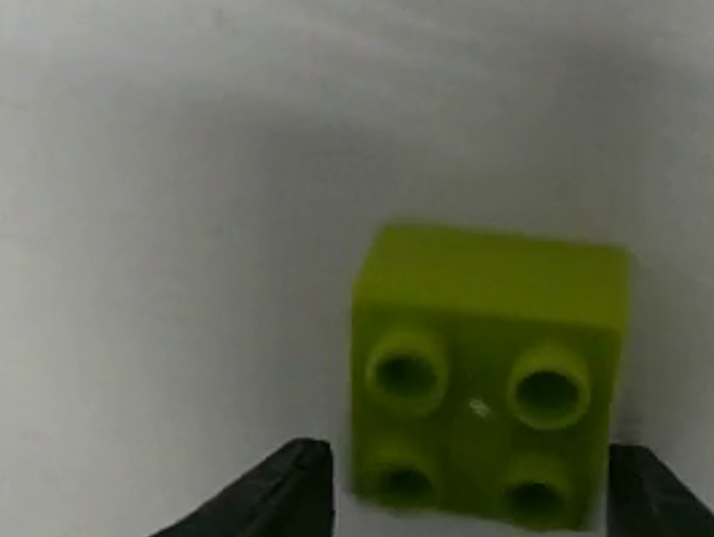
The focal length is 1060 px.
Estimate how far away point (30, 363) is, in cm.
15.3
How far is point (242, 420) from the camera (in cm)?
15.4
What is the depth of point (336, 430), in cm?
15.3
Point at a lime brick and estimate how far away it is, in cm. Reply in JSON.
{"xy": [484, 331], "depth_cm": 12.0}
